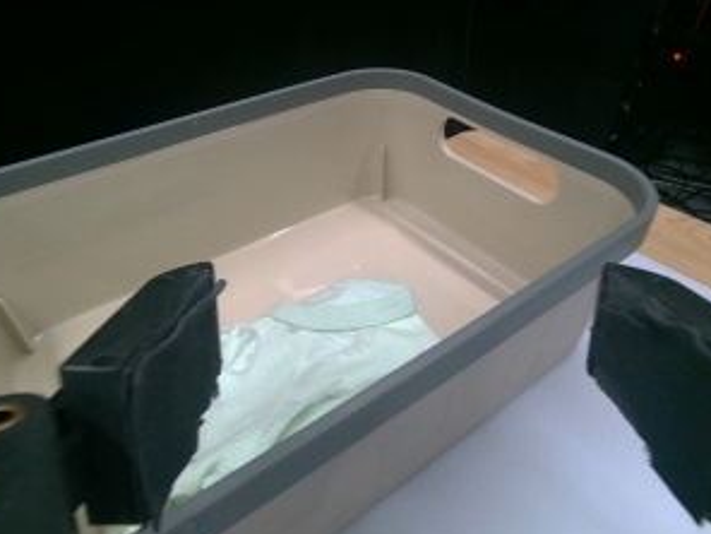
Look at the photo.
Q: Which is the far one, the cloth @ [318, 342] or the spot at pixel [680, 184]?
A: The spot at pixel [680, 184]
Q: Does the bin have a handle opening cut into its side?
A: Yes, it does.
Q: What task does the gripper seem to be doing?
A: Handling clothing in a bin
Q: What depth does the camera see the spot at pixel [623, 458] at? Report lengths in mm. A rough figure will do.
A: Around 218 millimeters
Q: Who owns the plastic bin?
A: The photo can't show who owns the bin.
